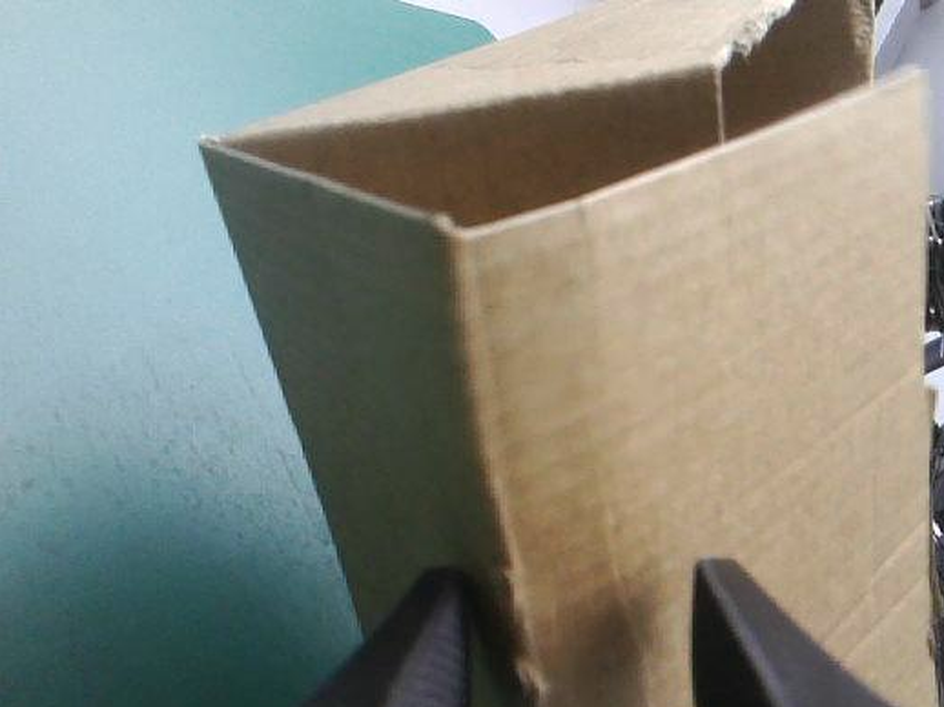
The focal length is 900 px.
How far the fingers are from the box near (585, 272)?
48 mm.
